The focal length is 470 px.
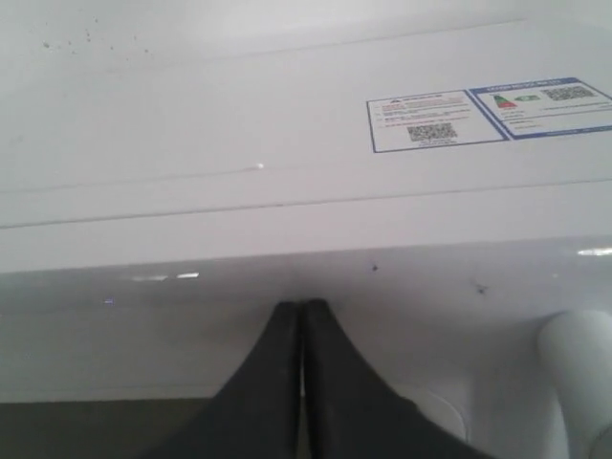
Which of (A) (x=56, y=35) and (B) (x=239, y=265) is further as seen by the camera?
(A) (x=56, y=35)

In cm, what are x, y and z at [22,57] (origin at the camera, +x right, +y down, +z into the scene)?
(-26.0, -14.1, 43.9)

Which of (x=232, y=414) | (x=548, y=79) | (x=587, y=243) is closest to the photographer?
(x=232, y=414)

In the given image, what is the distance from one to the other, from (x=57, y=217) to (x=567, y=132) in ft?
0.556

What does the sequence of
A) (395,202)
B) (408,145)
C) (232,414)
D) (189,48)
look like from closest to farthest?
(232,414)
(395,202)
(408,145)
(189,48)

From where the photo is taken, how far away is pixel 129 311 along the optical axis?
13.1cm

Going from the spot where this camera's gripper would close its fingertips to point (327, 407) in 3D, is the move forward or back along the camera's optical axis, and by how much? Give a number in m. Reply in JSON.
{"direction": "back", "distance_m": 0.049}

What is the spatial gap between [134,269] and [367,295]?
0.061 meters

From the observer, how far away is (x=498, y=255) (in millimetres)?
111

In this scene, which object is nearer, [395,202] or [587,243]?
[587,243]

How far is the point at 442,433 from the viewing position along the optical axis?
6.4 cm

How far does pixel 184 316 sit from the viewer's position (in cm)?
12.9

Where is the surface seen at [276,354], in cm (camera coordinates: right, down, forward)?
(-0.5, 2.7, 8.8)

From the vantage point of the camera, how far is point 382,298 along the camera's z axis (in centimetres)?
11.9

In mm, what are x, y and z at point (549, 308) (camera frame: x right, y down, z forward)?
(59, 24, 115)

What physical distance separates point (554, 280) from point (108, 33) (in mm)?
423

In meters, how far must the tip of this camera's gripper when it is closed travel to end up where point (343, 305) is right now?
0.013

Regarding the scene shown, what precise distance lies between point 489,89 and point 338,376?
0.172 metres

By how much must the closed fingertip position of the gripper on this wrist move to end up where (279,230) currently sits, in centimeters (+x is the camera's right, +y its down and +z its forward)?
(-0.6, -2.6, 0.7)

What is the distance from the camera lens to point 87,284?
128mm

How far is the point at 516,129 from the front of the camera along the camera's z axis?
16.6 cm

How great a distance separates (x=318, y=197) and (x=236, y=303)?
4.0cm

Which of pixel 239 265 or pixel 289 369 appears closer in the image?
pixel 289 369

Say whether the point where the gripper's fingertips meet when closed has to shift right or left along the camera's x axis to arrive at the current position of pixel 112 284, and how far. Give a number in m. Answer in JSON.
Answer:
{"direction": "left", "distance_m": 0.051}

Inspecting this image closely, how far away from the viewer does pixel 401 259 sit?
0.114m

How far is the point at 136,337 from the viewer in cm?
13.5

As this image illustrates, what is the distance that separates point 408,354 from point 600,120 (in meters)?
0.106
